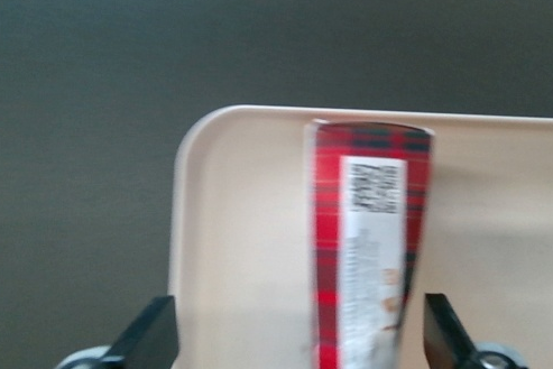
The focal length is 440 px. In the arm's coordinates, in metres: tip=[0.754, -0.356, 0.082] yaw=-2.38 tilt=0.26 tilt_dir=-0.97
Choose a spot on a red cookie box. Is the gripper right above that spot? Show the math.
Red cookie box: pixel (366, 266)
Where the gripper would land: (300, 269)
Error right in the picture ~ 0.022 m
Error up in the picture ~ 0.017 m
Picture right, in the arm's axes = (cos(yaw), sin(yaw)) = (cos(-2.38), sin(-2.38)) = (-0.724, -0.690)
Picture up, in the arm's axes = (-sin(yaw), cos(yaw)) = (0.690, -0.724)
Move = error right * picture right + error up * picture up = 0.022 * (-0.724, -0.690) + 0.017 * (0.690, -0.724) = (-0.004, -0.027) m
New position = tip + move = (0.754, -0.356) + (-0.004, -0.027) = (0.750, -0.383) m
Distance to move = sqrt((-0.004)**2 + (-0.027)**2) = 0.027 m
Lined up (within 0.02 m)? 0.027 >= 0.02, so no
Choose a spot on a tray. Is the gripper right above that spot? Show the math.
Tray: pixel (528, 221)
Where the gripper would land: (300, 269)
Error right in the picture ~ 0.126 m
Error up in the picture ~ 0.024 m
Picture right, in the arm's axes = (cos(yaw), sin(yaw)) = (cos(-2.38), sin(-2.38)) = (-0.724, -0.690)
Picture up, in the arm's axes = (-sin(yaw), cos(yaw)) = (0.690, -0.724)
Move = error right * picture right + error up * picture up = 0.126 * (-0.724, -0.690) + 0.024 * (0.690, -0.724) = (-0.075, -0.104) m
New position = tip + move = (0.754, -0.356) + (-0.075, -0.104) = (0.679, -0.460) m
Distance to move = sqrt((-0.075)**2 + (-0.104)**2) = 0.128 m
Lined up (within 0.02 m)? 0.128 >= 0.02, so no
